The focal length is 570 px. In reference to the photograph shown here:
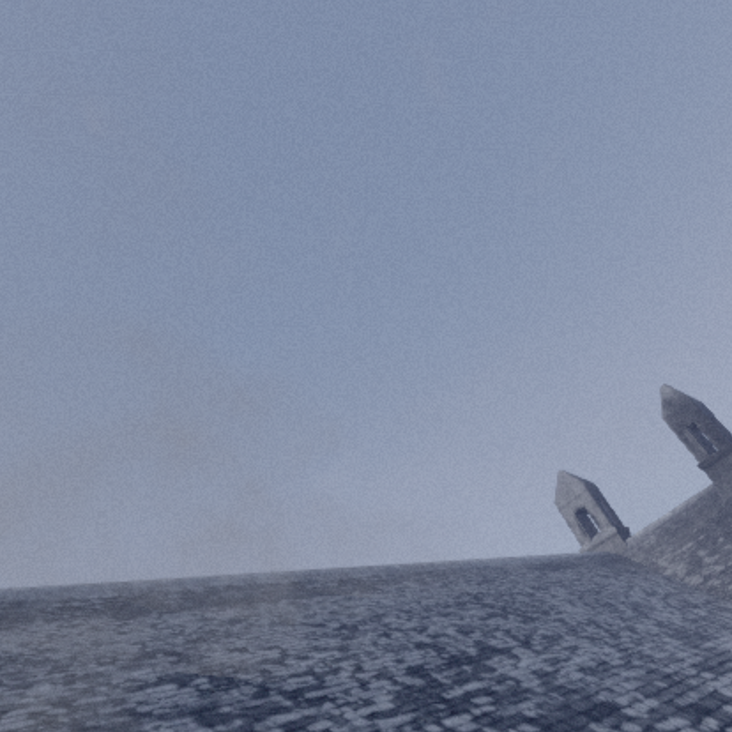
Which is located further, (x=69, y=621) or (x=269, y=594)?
(x=269, y=594)

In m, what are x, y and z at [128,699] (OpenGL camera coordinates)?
(-2.87, -4.05, -6.58)

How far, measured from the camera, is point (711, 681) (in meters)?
9.45

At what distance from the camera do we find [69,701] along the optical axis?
250 inches

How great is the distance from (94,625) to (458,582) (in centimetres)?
910

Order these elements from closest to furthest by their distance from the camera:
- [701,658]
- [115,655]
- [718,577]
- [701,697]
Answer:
[115,655] < [701,697] < [701,658] < [718,577]

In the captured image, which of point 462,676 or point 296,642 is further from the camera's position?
point 296,642

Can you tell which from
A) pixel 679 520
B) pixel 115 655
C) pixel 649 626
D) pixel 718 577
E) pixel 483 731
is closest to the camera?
pixel 483 731

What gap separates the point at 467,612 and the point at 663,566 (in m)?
11.7

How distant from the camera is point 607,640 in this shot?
1089 centimetres

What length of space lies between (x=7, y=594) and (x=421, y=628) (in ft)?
23.7

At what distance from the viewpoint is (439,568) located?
1589 centimetres

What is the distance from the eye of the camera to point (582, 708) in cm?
765

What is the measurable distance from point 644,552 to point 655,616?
879 cm

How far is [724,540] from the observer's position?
1832 centimetres

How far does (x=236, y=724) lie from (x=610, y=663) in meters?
6.78

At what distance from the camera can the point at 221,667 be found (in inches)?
307

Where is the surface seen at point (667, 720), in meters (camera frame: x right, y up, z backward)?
(4.24, -5.02, -7.65)

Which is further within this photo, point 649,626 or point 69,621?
point 649,626

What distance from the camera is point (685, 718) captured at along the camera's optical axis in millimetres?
7790

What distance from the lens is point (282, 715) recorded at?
658 cm

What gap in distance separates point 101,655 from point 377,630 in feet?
15.3

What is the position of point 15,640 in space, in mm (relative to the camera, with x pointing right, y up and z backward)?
(-5064, -4001, -7923)
